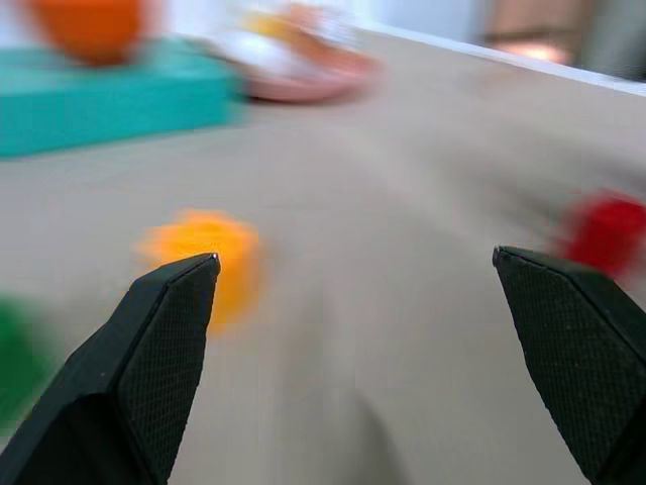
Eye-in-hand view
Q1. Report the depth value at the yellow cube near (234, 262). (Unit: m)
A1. 0.166

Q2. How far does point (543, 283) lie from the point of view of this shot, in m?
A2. 0.081

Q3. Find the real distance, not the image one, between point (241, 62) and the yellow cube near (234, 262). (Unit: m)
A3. 0.280

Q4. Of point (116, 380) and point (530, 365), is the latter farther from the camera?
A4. yes

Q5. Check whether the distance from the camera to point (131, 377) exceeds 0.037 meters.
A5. yes

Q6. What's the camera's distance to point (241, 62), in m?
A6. 0.376

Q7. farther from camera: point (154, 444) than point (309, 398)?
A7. no

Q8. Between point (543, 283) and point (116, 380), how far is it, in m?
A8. 0.080

